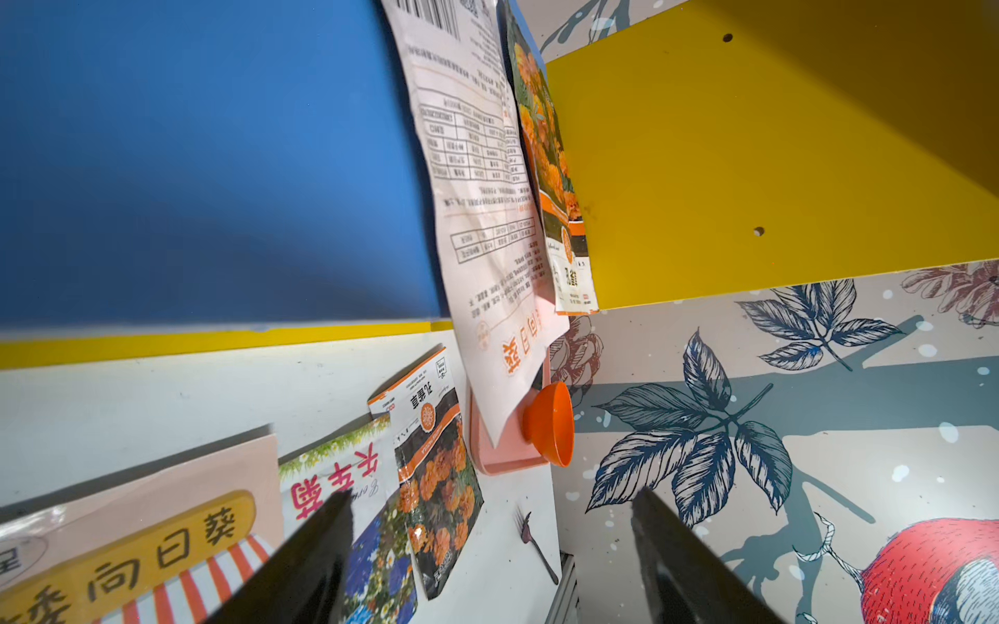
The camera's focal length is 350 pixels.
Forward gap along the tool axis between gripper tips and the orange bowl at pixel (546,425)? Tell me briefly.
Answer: Around 29.8 centimetres to go.
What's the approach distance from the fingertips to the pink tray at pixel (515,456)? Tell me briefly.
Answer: The pink tray: 28.0 centimetres.
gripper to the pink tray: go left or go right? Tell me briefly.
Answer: Confirmed: right.
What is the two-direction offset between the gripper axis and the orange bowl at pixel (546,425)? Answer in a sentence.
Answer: Go 7.3 centimetres right and 26.8 centimetres down.
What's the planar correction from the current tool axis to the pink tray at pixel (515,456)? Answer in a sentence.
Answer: Go 3.0 centimetres right and 30.3 centimetres down.
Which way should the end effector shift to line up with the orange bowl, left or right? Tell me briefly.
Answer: Right, judging by the image.
